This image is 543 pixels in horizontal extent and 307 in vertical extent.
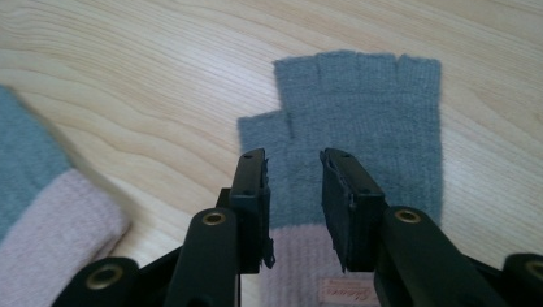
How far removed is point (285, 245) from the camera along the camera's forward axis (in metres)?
0.143

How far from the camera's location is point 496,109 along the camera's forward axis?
15.9cm

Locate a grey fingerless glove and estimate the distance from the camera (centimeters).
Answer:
(366, 119), 16.2 centimeters

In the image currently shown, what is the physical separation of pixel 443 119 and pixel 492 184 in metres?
0.042

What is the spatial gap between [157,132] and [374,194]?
14.3cm

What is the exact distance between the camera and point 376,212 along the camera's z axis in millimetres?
73

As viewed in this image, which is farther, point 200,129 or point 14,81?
point 14,81

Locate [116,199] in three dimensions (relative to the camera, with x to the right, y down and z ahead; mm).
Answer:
(-91, 27, 164)

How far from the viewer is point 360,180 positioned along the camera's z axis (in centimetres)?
8.0

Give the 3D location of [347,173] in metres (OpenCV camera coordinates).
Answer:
(0.023, 0.006, 0.084)

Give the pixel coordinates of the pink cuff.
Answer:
(302, 269)

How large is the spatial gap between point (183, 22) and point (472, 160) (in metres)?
0.202

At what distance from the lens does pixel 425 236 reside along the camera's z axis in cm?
6.3

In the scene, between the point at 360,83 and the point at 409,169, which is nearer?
the point at 409,169

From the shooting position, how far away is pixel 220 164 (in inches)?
6.47

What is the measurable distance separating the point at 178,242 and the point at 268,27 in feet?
0.479

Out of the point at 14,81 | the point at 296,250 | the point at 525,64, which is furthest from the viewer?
the point at 14,81

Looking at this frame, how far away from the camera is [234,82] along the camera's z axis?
18.0 cm

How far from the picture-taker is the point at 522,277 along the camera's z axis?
0.055m
